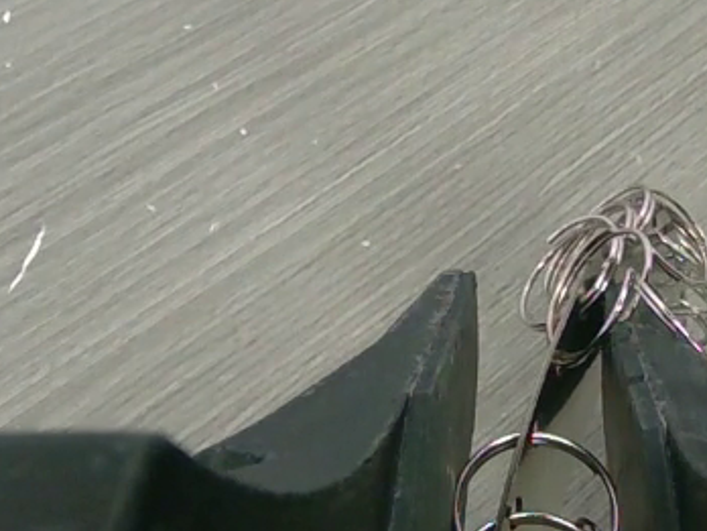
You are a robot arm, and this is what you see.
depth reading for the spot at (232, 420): 28.5 cm
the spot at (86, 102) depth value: 36.1 cm
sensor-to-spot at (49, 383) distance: 30.3 cm
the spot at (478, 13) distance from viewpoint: 35.6 cm
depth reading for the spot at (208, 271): 31.4 cm
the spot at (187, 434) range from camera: 28.5 cm
